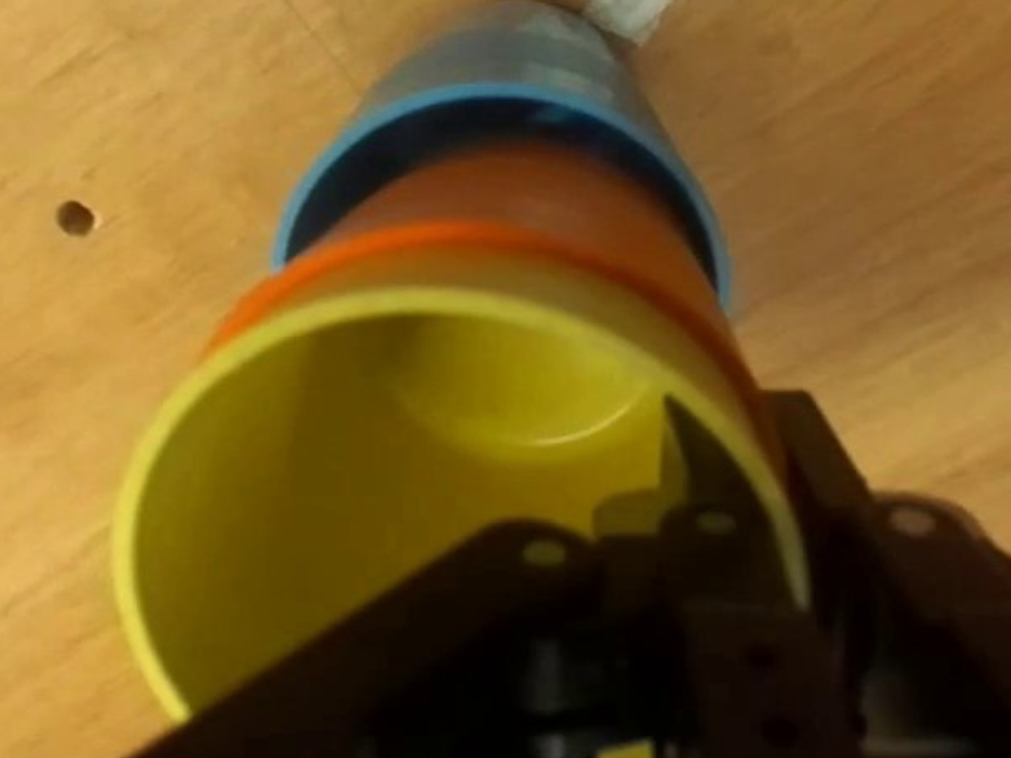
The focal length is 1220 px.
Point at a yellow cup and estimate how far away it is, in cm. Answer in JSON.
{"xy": [432, 403], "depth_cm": 22.5}
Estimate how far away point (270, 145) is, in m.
0.29
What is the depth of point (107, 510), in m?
0.35
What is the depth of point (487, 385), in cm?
22.6
